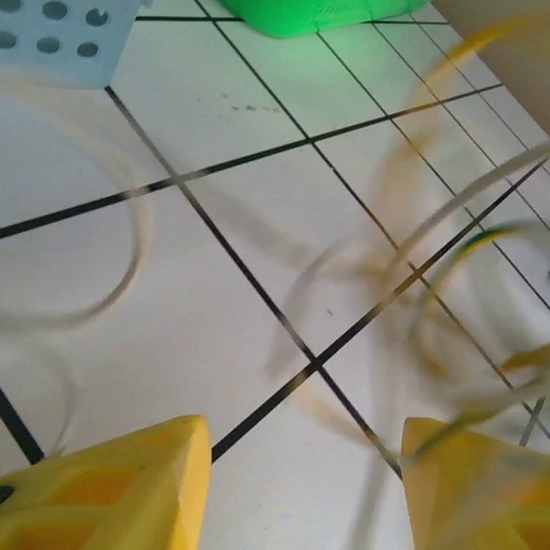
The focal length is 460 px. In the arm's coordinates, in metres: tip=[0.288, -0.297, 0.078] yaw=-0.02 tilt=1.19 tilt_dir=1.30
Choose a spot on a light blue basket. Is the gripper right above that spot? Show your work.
Light blue basket: at (67, 32)
Spot straight below the gripper: (185, 501)
Offset right in the image ~ -0.083 m
Offset up in the image ~ 0.144 m
Image right, in the arm's axes = (cos(yaw), sin(yaw)) = (cos(-0.02), sin(-0.02)) = (1.000, -0.020)
Image up, in the arm's axes = (-sin(yaw), cos(yaw)) = (0.020, 1.000)
Move = offset right * image right + offset up * image up = -0.083 * (1.000, -0.020) + 0.144 * (0.020, 1.000) = (-0.080, 0.146) m
New position = tip + move = (0.288, -0.297) + (-0.080, 0.146) = (0.208, -0.151) m
Distance to move = sqrt((-0.080)**2 + 0.146**2) = 0.166 m
Lined up (within 0.02 m)? 0.166 >= 0.02, so no
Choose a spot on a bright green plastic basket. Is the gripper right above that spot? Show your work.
Bright green plastic basket: at (282, 12)
Spot straight below the gripper: (185, 501)
Offset right in the image ~ 0.007 m
Offset up in the image ~ 0.274 m
Image right, in the arm's axes = (cos(yaw), sin(yaw)) = (cos(-0.02), sin(-0.02)) = (1.000, -0.020)
Image up, in the arm's axes = (-sin(yaw), cos(yaw)) = (0.020, 1.000)
Move = offset right * image right + offset up * image up = 0.007 * (1.000, -0.020) + 0.274 * (0.020, 1.000) = (0.012, 0.274) m
New position = tip + move = (0.288, -0.297) + (0.012, 0.274) = (0.300, -0.023) m
Distance to move = sqrt(0.012**2 + 0.274**2) = 0.274 m
Lined up (within 0.02 m)? 0.274 >= 0.02, so no
